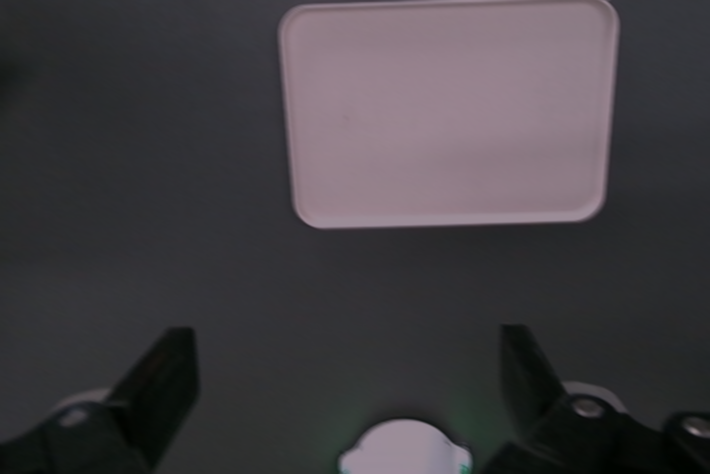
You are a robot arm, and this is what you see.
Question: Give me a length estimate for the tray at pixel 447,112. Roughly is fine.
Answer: roughly 14 inches

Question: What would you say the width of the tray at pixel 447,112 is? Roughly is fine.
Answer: roughly 10 inches

